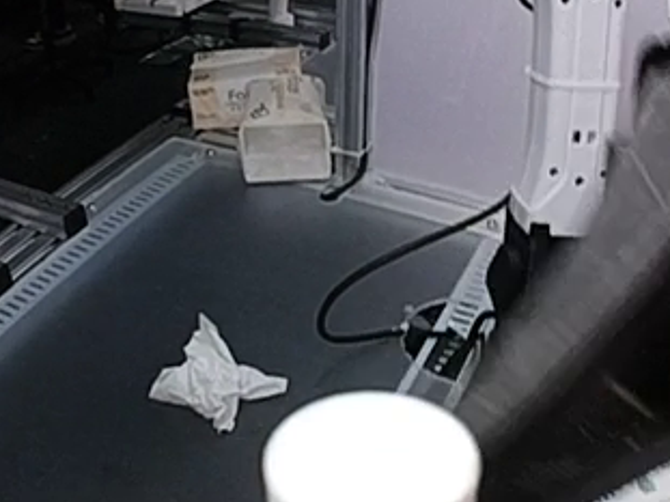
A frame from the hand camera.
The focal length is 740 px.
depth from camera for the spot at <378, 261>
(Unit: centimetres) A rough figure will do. around 68 centimetres
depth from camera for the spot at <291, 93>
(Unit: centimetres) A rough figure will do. around 81 centimetres
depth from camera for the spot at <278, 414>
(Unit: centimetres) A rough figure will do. around 53 centimetres
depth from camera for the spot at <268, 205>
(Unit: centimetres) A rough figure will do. around 76 centimetres
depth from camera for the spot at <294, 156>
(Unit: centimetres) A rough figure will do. around 79 centimetres
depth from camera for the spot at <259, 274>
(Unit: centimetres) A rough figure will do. around 67 centimetres
